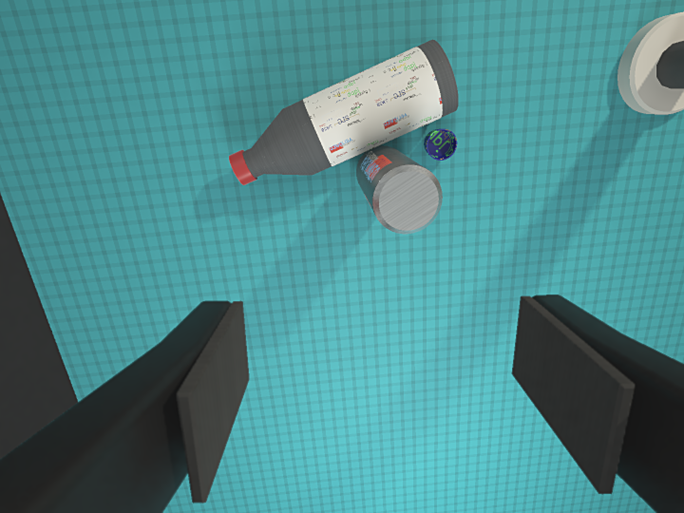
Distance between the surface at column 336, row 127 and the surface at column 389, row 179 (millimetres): 83
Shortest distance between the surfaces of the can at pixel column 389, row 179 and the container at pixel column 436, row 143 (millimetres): 21
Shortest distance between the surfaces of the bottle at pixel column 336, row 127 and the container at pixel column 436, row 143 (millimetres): 14
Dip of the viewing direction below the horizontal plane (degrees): 69
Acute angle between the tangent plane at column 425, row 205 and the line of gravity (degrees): 90
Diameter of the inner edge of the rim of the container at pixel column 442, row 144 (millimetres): 28
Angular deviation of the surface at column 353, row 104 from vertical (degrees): 68
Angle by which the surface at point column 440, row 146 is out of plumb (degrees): 90
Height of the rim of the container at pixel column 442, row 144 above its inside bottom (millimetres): 13
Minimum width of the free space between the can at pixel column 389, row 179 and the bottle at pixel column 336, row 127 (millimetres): 4
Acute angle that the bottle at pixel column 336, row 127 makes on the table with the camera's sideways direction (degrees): 23
